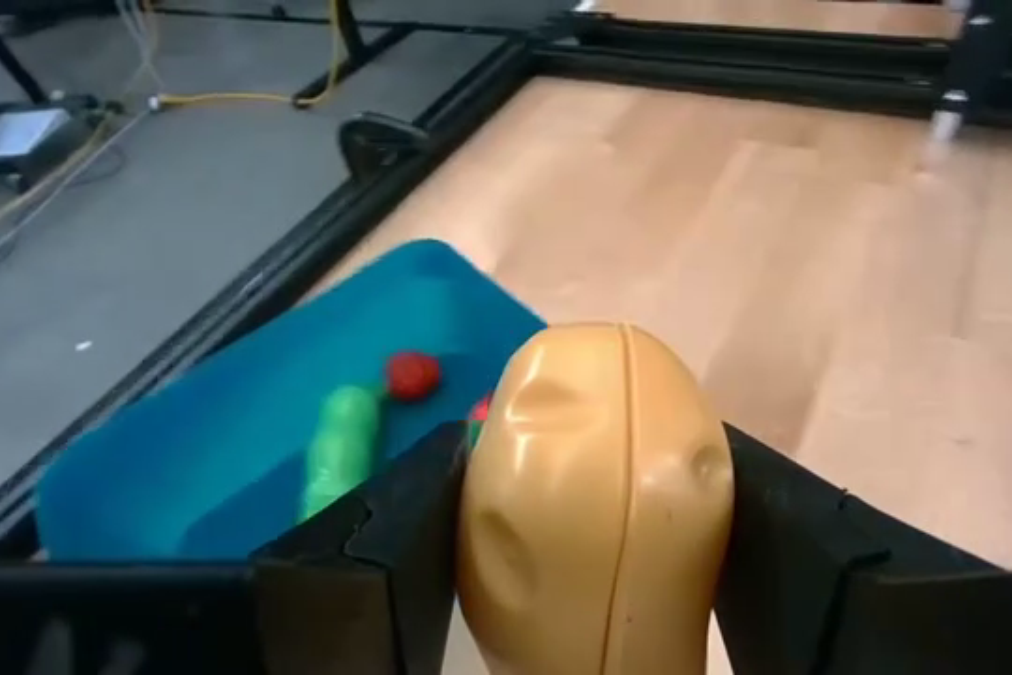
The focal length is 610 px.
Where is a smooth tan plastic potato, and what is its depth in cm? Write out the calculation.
Pixel: (598, 486)
Endpoints: (463, 499), (731, 499)
Size in pixels = 731 − 463 = 268 px
Actual size ≈ 3.5 cm
Depth = focal length × actual size / size in pixels = 610 × 3.5 / 268 = 8.0 cm
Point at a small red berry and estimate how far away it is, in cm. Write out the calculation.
Pixel: (411, 372)
Endpoints: (386, 376), (439, 376)
Size in pixels = 439 − 386 = 53 px
Actual size ≈ 2.5 cm
Depth = focal length × actual size / size in pixels = 610 × 2.5 / 53 = 28.8 cm
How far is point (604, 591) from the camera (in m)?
0.073
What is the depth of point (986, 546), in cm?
21.7
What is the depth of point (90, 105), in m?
2.879
